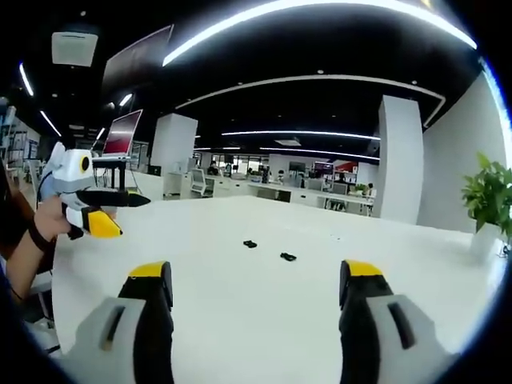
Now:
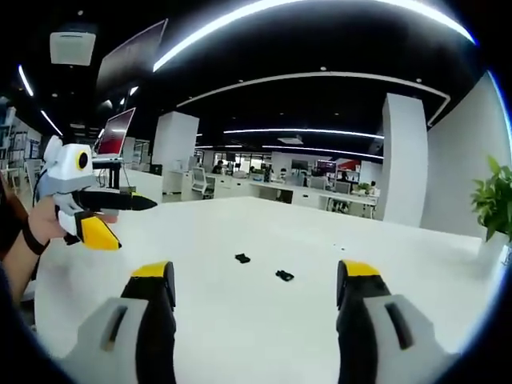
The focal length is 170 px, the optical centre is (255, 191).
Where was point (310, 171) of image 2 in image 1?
[307, 173]
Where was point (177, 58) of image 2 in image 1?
[177, 60]
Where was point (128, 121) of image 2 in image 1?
[135, 122]
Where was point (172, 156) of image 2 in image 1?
[171, 158]
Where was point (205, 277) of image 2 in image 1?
[220, 259]
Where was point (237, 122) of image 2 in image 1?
[235, 124]
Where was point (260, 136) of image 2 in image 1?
[258, 138]
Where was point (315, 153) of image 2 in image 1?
[312, 155]
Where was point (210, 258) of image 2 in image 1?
[222, 245]
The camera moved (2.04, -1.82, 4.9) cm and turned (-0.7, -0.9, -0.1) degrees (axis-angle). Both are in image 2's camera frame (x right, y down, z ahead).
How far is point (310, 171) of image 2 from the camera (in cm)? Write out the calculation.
Same point in image 1: (307, 173)
Lens distortion: small
With the camera's turn undone = (307, 173) rotated by (0.7, 0.9, 0.1) degrees = (310, 171)
Shift in x = 310 - 310 = 0 px, too small to triangulate
Depth by eye ≈ 416.4 cm
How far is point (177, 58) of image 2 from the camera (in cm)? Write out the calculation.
Same point in image 1: (177, 60)
Lens distortion: too large to triangulate
Depth by eye ≈ 196.6 cm
